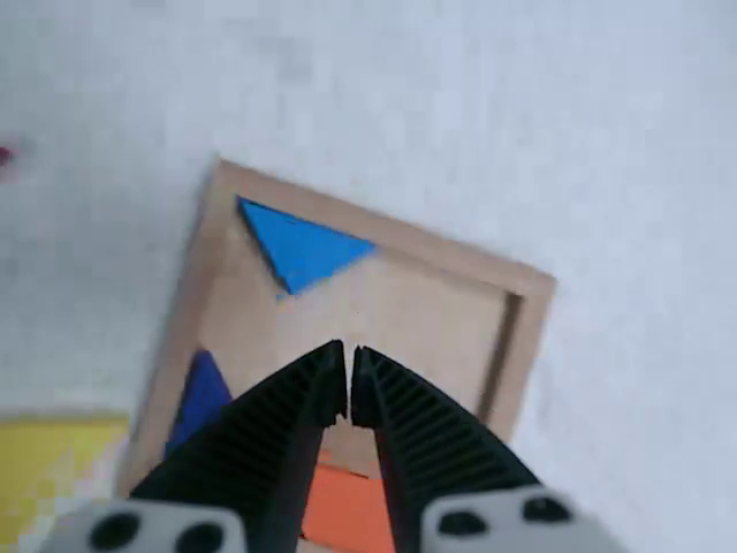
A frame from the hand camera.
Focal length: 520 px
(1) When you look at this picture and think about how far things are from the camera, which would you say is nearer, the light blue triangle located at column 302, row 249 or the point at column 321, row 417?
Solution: The point at column 321, row 417.
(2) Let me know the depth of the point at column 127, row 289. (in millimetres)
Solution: 176 millimetres from the camera.
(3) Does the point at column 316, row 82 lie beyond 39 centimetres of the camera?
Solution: No.
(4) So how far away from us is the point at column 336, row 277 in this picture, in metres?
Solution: I'd say 0.181 metres.
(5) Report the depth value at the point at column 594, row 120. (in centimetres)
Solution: The camera is 18.7 centimetres from the point at column 594, row 120.
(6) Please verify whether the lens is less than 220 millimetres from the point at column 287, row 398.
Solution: Yes.
